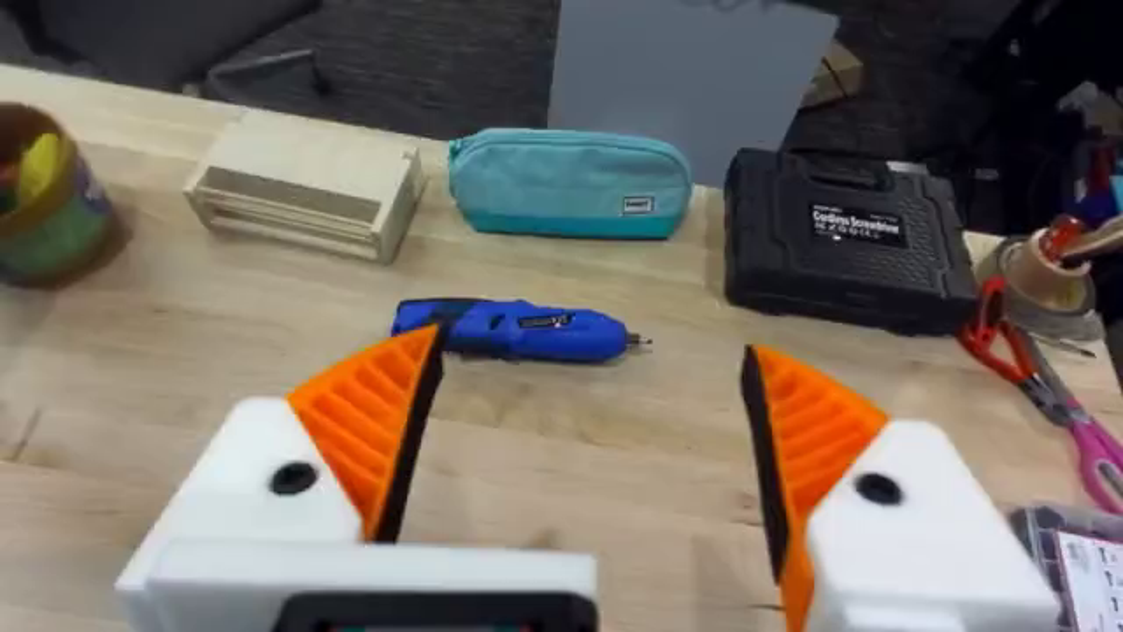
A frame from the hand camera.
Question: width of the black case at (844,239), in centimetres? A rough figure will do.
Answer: About 16 cm.

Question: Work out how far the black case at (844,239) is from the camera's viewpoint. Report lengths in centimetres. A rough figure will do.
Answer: Maybe 60 cm.

